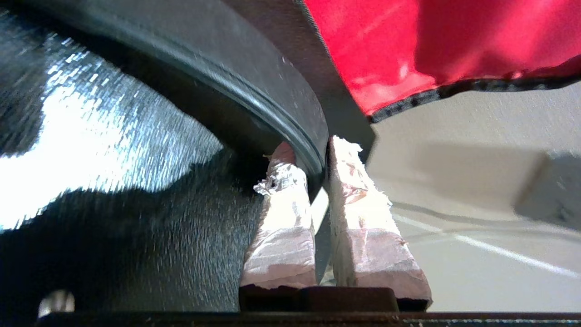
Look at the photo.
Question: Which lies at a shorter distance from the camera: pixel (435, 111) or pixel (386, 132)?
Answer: Pixel (435, 111)

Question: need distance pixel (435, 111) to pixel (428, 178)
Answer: Approx. 163 millimetres

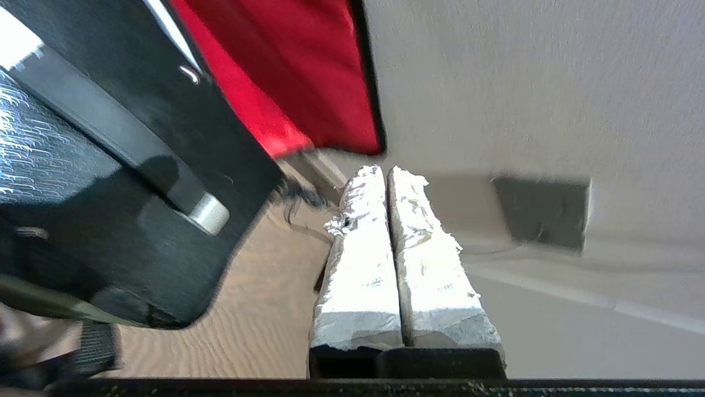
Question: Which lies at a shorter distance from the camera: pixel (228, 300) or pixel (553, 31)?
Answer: Pixel (553, 31)

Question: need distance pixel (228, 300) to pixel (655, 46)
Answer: Approx. 519 millimetres

